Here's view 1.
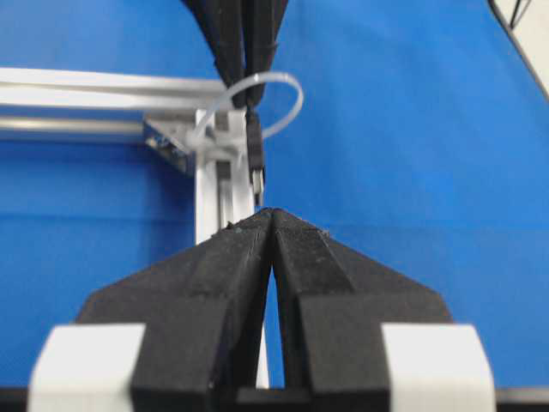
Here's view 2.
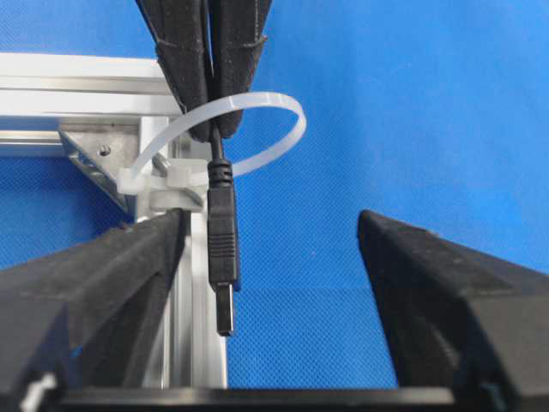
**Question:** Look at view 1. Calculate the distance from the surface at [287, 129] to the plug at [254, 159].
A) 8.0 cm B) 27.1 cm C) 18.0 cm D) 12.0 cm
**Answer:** D

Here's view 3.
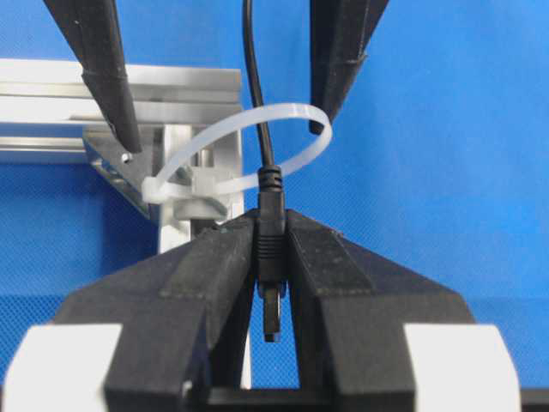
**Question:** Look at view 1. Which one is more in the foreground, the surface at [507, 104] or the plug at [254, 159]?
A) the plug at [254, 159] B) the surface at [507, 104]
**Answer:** A

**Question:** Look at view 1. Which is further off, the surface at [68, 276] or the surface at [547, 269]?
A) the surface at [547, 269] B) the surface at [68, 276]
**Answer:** A

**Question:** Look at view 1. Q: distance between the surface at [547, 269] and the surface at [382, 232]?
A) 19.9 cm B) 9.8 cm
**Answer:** B

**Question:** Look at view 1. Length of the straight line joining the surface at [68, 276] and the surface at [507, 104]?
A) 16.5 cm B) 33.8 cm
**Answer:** B

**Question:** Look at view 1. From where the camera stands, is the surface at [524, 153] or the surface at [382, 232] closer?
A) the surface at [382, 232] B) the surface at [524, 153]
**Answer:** A

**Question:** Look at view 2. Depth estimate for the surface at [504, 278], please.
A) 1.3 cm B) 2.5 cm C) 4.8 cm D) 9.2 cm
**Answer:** D

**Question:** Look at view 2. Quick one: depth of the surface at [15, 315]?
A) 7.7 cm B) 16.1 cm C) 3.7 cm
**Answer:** A

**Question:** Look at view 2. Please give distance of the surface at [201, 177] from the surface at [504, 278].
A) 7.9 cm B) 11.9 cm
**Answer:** B

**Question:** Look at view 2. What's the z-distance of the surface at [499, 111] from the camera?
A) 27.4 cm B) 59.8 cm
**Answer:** A

